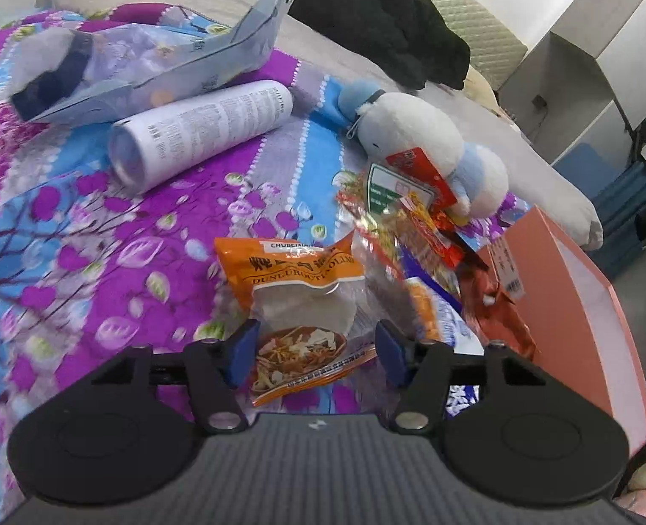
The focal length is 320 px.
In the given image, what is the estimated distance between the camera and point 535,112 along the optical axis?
1.710 meters

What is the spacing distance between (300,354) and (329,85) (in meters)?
0.376

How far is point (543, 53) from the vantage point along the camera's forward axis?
1.360m

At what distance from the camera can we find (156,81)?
18.5 cm

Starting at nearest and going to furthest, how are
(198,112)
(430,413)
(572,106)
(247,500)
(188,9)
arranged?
1. (247,500)
2. (430,413)
3. (198,112)
4. (188,9)
5. (572,106)

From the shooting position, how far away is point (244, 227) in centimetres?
24.2

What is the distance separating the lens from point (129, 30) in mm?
225

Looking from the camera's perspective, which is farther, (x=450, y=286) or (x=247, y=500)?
(x=450, y=286)

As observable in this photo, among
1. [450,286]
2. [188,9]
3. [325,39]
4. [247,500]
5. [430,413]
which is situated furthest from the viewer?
[325,39]

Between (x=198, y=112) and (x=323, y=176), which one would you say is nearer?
(x=198, y=112)

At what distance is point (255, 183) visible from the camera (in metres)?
0.276

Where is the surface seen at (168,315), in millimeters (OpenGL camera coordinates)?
(-90, -32, -168)

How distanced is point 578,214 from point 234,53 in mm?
1089

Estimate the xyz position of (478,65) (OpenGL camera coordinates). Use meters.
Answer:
(0.964, 1.200, -1.498)

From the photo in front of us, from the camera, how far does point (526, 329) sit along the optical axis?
0.252 m

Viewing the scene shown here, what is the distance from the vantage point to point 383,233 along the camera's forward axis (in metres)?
0.262

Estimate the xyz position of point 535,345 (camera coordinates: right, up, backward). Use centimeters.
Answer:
(19.9, -7.9, -24.2)

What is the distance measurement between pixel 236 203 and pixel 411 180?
0.678 ft

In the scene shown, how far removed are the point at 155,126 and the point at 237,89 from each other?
0.360ft

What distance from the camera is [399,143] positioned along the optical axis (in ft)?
1.080

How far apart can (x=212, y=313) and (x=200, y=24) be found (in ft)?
1.301

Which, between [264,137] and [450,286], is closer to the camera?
[450,286]

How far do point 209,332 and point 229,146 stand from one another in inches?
6.86
